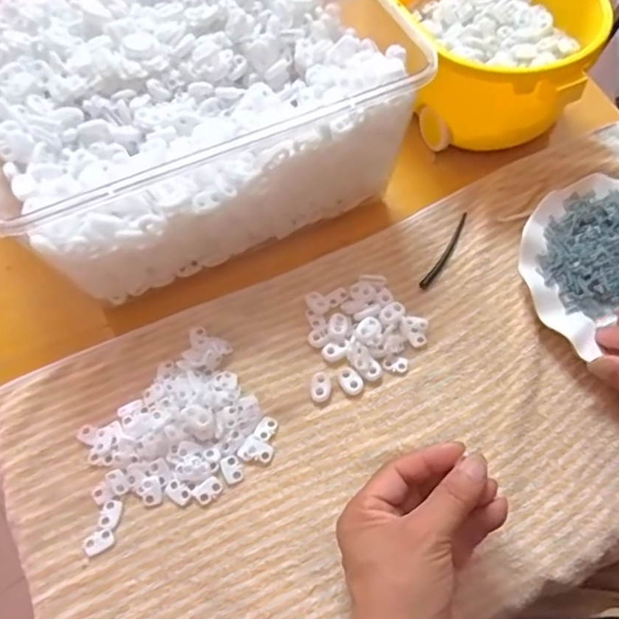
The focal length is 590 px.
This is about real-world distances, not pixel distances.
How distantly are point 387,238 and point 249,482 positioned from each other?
0.751 ft

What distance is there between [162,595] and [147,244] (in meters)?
0.23

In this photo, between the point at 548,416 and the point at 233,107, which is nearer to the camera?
the point at 548,416

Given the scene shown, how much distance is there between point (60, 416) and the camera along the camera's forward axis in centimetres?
43.3

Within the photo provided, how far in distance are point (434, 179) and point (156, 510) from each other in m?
0.37

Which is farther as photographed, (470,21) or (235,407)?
(470,21)

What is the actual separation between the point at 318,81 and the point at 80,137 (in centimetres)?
18.2

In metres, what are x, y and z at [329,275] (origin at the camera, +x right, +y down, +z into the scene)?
(0.018, -0.027, 0.493)

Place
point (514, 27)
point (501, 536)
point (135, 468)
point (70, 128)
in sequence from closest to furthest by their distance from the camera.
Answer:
1. point (501, 536)
2. point (135, 468)
3. point (70, 128)
4. point (514, 27)

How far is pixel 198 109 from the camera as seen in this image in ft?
1.53

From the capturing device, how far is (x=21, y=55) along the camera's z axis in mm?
469

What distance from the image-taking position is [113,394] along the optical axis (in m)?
0.44

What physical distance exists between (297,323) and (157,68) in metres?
0.22

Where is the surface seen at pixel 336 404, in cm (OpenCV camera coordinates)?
(2.0, 7.0, 42.2)

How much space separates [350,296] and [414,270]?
0.207 feet

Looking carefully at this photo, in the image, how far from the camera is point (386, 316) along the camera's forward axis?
446mm

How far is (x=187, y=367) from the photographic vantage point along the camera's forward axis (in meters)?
0.43

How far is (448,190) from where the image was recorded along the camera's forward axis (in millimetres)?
549

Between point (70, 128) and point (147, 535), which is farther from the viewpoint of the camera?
point (70, 128)

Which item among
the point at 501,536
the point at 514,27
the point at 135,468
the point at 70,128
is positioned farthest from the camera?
the point at 514,27

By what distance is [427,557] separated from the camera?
28.6cm

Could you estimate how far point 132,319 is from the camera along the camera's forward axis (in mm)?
508

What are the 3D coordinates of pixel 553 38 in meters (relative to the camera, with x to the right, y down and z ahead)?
(0.217, -0.238, 0.515)
